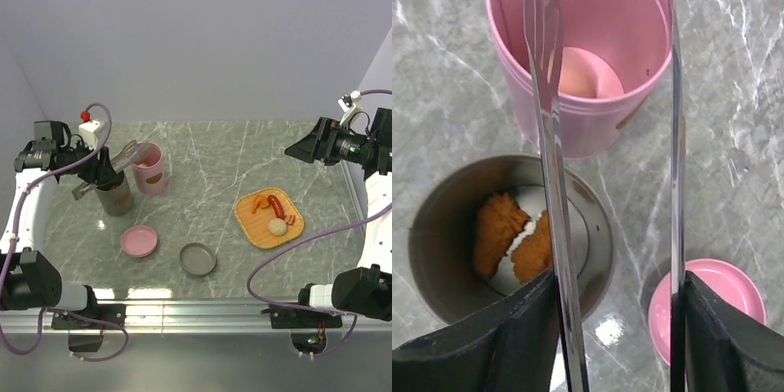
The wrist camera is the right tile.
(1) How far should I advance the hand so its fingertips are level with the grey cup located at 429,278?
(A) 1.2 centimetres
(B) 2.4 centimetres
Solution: B
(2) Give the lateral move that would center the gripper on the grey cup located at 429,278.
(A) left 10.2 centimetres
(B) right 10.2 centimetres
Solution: A
